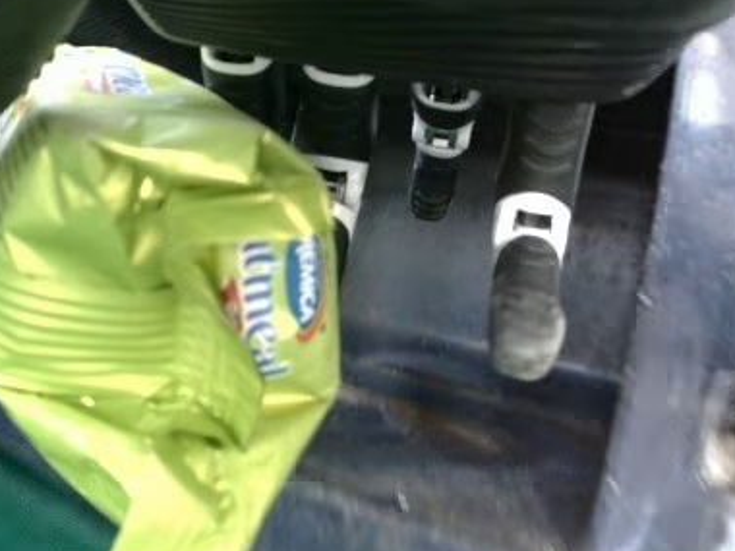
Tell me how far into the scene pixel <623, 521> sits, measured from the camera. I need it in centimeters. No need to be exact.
14

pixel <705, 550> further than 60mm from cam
Yes.

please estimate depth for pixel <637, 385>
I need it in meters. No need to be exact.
0.15

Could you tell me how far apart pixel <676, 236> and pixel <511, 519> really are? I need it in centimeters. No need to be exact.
8

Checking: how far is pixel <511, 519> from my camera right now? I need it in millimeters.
162

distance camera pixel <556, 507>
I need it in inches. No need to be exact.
6

